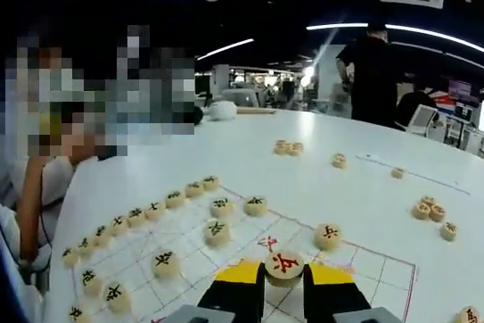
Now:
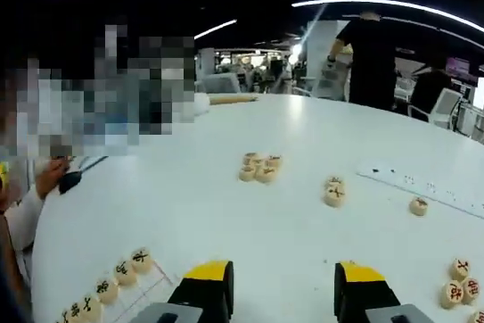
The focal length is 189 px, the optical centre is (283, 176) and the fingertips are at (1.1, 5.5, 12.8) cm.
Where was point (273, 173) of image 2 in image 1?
[298, 152]
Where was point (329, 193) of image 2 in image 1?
[335, 161]
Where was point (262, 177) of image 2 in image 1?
[292, 152]
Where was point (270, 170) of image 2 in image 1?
[296, 149]
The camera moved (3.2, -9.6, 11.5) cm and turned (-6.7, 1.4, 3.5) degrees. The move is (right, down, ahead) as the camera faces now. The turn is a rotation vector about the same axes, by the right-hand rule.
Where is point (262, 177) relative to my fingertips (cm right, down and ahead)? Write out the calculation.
Same point in image 1: (292, 152)
Lens distortion: small
With the camera's turn undone = (292, 152) rotated by (6.7, -1.4, -3.5) degrees = (285, 129)
Parallax in y = 129 - 177 = -48 px
Pixels from centre = 129 - 176 = -47 px
Depth = (focal length * move down - pixels from centre * move ahead) / parallax = (189 * (-9.6) - (-47) * 11.5) / (-48) = (-1814.4 - (-540.5)) / (-48) = -1273.9 / (-48) = 26.5 cm
Right of the camera = (x - centre x) * depth / focal length = (262 - 283) * 26.5 / 189 = -2.9 cm
Down from the camera = (y - centre y) * depth / focal length = (177 - 176) * 26.5 / 189 = 0.1 cm
Offset = (right, down, depth) - fingertips = (-2.9, 0.1, 26.5) - (1.1, 5.5, 12.8) = (-4.0, -5.4, 13.7) cm
Is that point where the fingertips would close? no
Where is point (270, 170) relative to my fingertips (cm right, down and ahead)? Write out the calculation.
Same point in image 1: (296, 149)
Lens distortion: small
With the camera's turn undone = (296, 149) rotated by (6.7, -1.4, -3.5) degrees = (289, 125)
Parallax in y = 125 - 170 = -45 px
Pixels from centre = 125 - 176 = -51 px
Depth = (focal length * move down - pixels from centre * move ahead) / parallax = (189 * (-9.6) - (-51) * 11.5) / (-45) = (-1814.4 - (-586.5)) / (-45) = -1227.9 / (-45) = 27.3 cm
Right of the camera = (x - centre x) * depth / focal length = (270 - 283) * 27.3 / 189 = -1.9 cm
Down from the camera = (y - centre y) * depth / focal length = (170 - 176) * 27.3 / 189 = -0.9 cm
Offset = (right, down, depth) - fingertips = (-1.9, -0.9, 27.3) - (1.1, 5.5, 12.8) = (-3.0, -6.4, 14.5) cm
Is that point where the fingertips would close? no
